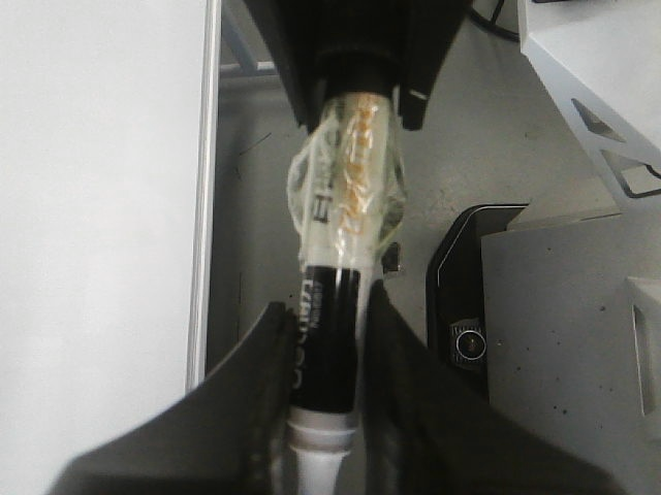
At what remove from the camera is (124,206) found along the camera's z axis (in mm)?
398

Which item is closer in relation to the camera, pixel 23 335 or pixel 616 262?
pixel 23 335

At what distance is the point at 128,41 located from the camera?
0.420m

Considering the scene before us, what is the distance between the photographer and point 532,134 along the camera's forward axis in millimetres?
1139

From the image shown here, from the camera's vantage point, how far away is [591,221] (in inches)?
22.78

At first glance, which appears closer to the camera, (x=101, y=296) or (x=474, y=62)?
(x=101, y=296)

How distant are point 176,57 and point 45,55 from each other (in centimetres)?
11.6

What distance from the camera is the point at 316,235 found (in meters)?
0.105

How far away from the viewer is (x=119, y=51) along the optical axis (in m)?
0.412

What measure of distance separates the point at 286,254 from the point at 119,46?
0.755m

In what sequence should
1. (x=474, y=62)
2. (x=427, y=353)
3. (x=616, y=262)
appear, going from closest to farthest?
(x=427, y=353), (x=616, y=262), (x=474, y=62)

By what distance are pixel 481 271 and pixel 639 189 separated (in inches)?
18.09

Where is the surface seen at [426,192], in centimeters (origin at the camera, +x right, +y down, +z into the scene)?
(21.1, -7.2, 112.9)

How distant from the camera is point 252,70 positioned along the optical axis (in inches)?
44.76

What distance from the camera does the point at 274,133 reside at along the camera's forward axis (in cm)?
120.3

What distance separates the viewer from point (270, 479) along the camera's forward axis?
0.253 ft

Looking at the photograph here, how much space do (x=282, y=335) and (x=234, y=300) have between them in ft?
3.461

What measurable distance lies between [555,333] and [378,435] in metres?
0.618

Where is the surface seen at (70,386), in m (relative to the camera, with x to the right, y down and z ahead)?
(-0.178, 0.111, 0.349)

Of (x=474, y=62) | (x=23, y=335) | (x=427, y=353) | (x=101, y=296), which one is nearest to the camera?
(x=427, y=353)

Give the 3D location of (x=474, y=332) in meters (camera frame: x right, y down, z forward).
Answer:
(0.246, 0.186, 0.871)

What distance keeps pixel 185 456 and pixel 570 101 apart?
1.433 feet

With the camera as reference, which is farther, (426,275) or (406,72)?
(426,275)
